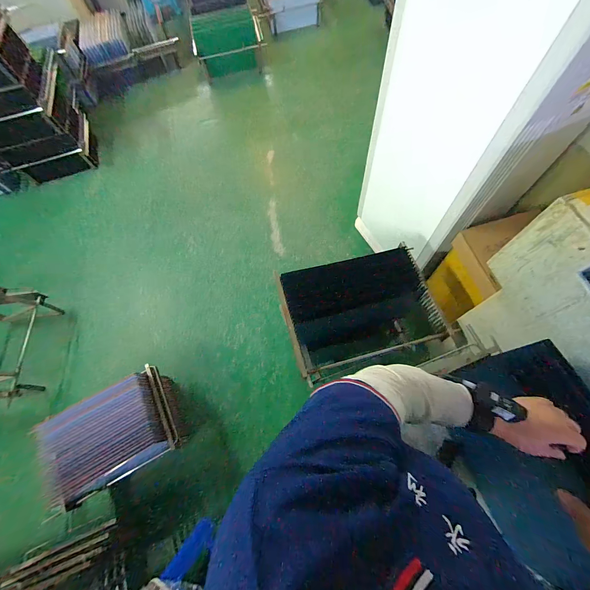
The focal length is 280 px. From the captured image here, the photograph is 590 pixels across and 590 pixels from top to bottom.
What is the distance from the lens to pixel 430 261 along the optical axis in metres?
1.235

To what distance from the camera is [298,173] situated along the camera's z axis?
199.5 centimetres

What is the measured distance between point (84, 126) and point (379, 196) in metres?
2.262

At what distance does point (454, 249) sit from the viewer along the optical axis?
1105mm

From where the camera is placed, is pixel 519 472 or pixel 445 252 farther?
pixel 445 252

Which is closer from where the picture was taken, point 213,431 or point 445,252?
point 445,252

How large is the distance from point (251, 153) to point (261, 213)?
68.8 cm

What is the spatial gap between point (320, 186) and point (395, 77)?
968 mm

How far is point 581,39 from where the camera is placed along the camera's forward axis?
1.766 ft

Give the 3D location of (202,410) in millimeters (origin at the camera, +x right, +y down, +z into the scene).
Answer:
(-468, 585, 1395)

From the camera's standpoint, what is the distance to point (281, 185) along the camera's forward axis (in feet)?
6.447

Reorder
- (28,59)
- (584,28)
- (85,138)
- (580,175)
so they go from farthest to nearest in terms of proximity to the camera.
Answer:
(85,138)
(28,59)
(580,175)
(584,28)

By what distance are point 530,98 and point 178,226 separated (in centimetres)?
182.8

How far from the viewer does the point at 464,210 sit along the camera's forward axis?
3.213 ft

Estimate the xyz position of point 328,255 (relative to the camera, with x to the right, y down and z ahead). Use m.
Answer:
(0.208, -0.245, 1.707)

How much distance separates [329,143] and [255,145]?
600 mm

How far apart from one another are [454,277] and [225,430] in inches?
50.48

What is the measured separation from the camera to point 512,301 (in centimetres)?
70.8

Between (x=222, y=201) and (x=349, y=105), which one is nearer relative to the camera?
(x=222, y=201)

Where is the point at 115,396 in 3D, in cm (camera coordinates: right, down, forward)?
(-73.1, 41.4, 112.5)

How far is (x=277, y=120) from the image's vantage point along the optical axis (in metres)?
2.254

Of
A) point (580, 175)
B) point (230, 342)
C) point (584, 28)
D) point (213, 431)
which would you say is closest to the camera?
point (584, 28)

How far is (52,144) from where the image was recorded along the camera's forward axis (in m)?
1.900
